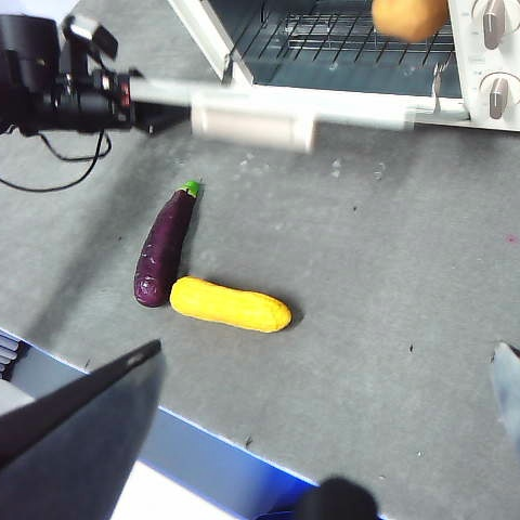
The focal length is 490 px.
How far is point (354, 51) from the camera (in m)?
0.584
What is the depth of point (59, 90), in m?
0.484
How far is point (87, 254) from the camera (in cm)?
61.7
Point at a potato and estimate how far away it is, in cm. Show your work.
Location: (411, 21)
Edge pixels: (374, 21), (445, 21)
Size in the image = 445 - 374 = 71 px
Real size ~ 5.8 cm
Distance from the camera = focal length * real size / size in the image = 490 * 5.8 / 71 = 40.0 cm
